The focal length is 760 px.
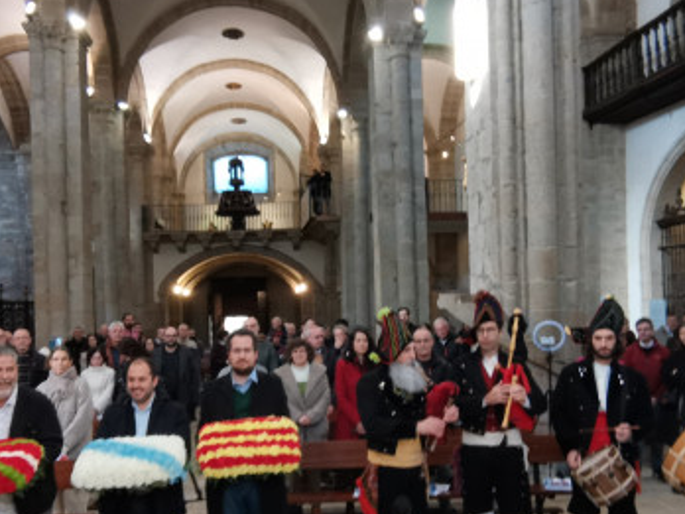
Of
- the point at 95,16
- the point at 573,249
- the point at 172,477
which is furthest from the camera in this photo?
the point at 95,16

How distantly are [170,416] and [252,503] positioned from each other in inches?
27.0

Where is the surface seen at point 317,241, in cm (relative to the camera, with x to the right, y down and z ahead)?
(-97, -56, 2885)

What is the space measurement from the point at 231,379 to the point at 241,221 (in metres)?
23.9

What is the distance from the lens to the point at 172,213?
115 ft

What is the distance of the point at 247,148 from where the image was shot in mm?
40922

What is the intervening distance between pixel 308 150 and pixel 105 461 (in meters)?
31.8

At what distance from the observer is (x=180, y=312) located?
1271 inches

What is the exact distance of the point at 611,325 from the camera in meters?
4.88

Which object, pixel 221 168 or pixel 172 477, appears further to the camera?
pixel 221 168

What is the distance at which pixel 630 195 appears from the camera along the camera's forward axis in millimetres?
15276

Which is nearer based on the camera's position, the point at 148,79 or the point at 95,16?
the point at 95,16

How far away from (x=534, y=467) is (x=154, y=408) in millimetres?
3270

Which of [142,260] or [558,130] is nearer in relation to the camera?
[558,130]

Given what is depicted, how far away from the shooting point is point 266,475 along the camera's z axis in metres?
4.15

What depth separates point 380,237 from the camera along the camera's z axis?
55.3 feet

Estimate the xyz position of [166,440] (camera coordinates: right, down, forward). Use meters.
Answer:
(-0.96, 0.99, 4.02)

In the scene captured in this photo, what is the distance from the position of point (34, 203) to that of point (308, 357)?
395 inches

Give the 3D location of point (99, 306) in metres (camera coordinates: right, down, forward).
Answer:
(-5.90, 1.21, 18.12)

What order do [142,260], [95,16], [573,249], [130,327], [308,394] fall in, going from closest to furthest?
1. [308,394]
2. [573,249]
3. [130,327]
4. [95,16]
5. [142,260]

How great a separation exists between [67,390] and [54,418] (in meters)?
2.32

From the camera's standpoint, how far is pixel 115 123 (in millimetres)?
21721

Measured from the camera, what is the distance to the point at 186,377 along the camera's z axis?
891 cm
